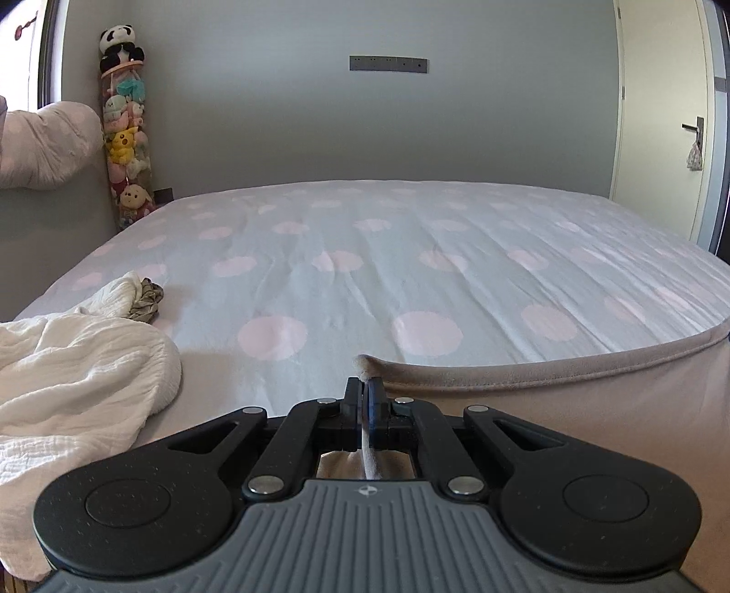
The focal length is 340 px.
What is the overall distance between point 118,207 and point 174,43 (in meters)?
1.007

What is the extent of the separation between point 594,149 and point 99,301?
260.2cm

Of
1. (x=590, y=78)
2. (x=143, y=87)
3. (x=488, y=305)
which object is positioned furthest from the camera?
(x=590, y=78)

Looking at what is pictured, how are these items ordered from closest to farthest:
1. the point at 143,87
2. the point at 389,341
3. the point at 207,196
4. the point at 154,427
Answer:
the point at 154,427 → the point at 389,341 → the point at 207,196 → the point at 143,87

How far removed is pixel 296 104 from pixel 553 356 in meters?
1.778

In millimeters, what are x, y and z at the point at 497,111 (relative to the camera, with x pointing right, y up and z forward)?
(766, 1126, 1644)

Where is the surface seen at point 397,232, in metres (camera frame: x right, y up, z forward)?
(0.053, 0.126, 0.586)

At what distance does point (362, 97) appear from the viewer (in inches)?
62.20

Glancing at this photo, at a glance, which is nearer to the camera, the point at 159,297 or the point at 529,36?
the point at 159,297

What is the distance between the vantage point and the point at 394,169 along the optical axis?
1.781 metres

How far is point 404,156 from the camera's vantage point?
1.751 m

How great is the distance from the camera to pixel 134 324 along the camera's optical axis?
256 millimetres

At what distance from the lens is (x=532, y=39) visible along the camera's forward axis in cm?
140.4

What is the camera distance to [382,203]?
0.771m

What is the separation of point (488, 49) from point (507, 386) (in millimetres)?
2046

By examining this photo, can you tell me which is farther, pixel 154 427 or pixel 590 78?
pixel 590 78

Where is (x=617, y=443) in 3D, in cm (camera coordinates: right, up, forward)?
(19.1, -10.6, 19.1)

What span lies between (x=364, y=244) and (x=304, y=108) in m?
1.454

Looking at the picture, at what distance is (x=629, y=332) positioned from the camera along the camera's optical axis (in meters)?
0.323

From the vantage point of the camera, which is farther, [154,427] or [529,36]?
[529,36]

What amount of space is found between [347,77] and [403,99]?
0.326 metres

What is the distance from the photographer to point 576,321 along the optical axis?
348 mm

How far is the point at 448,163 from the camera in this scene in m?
1.782
